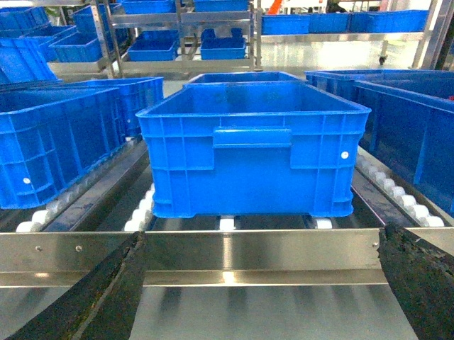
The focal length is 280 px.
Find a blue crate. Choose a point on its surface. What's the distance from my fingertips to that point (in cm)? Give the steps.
Where the fingertips would meet: pixel (259, 239), depth: about 10.1 cm
Blue crate: pixel (249, 149), depth: about 38.8 cm
Forward = object depth - fingertip depth = 38.8 - 10.1 = 28.7 cm
Right of the fingertips: about 1.2 cm
Down from the fingertips: about -5.8 cm
Distance = sqrt(forward^2 + right^2 + down^2) = sqrt(28.7^2 + 1.2^2 + (-5.8)^2) = 29.3 cm
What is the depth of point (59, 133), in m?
0.52
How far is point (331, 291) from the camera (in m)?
0.71
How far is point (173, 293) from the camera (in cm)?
71.9
